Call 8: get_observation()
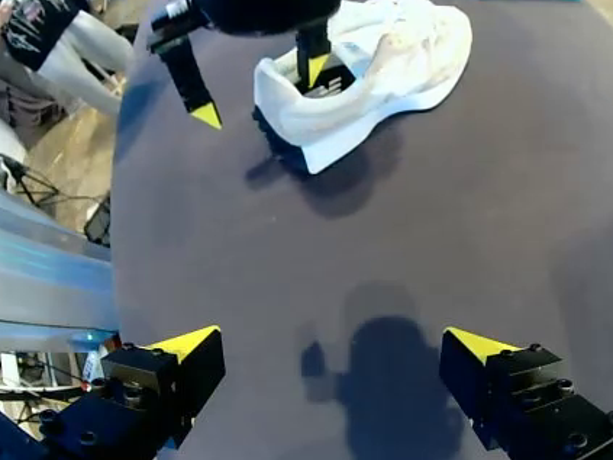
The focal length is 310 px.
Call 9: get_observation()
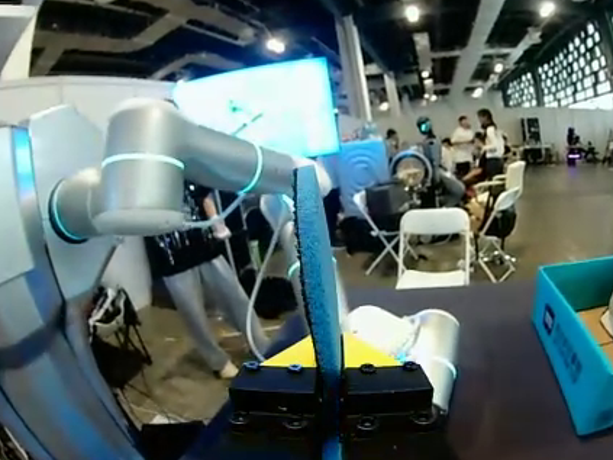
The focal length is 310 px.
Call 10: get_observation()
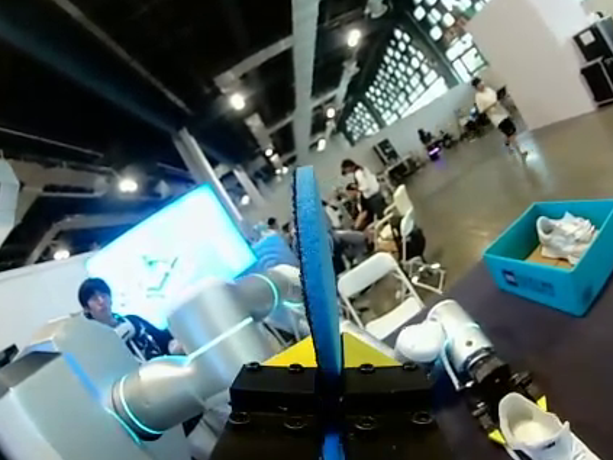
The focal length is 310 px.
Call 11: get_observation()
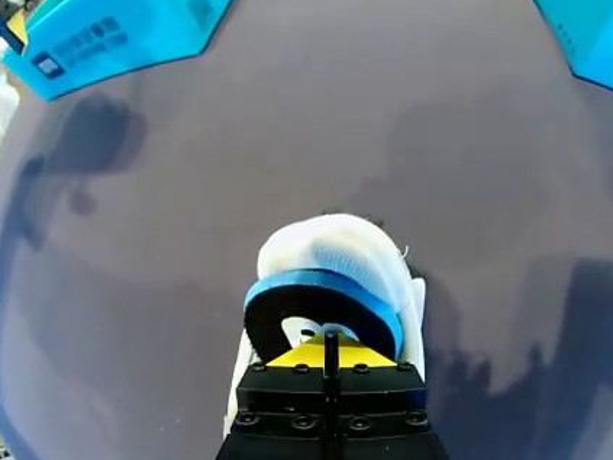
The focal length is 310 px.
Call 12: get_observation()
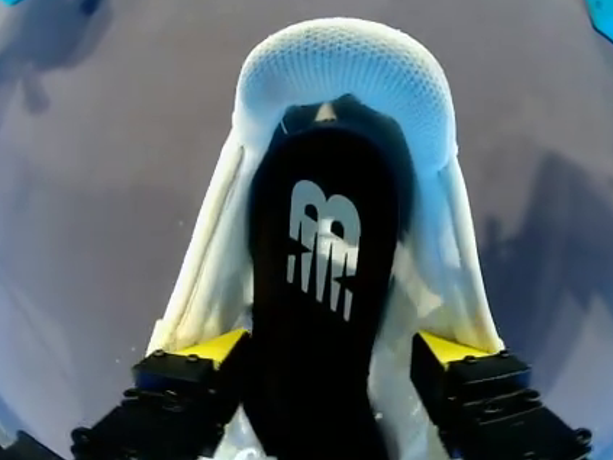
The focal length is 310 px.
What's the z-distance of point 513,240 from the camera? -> 16.0 centimetres
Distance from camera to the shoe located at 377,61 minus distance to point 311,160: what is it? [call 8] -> -7.4 centimetres
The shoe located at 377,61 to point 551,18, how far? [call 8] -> 42.3 centimetres
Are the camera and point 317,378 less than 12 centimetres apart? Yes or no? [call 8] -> no
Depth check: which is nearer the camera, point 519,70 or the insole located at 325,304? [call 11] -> the insole located at 325,304
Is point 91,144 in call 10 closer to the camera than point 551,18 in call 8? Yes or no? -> no
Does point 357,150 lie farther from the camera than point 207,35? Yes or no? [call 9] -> no
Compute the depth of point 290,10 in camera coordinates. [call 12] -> 16.4 centimetres
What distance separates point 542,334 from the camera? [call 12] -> 16.0 centimetres
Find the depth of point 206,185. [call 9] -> 48.3 centimetres
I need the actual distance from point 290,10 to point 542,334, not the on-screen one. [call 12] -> 28.5 centimetres
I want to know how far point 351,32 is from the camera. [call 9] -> 521.7 centimetres
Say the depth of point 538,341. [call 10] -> 53.0 centimetres
